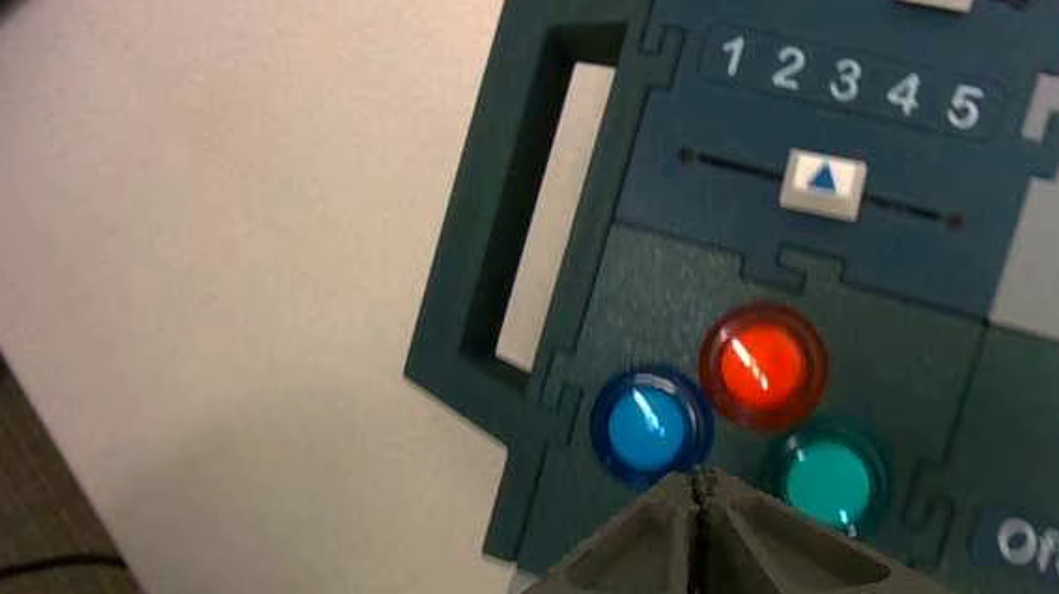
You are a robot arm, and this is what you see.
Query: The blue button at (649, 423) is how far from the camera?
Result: ~204 millimeters
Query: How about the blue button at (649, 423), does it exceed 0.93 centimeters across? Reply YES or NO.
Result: YES
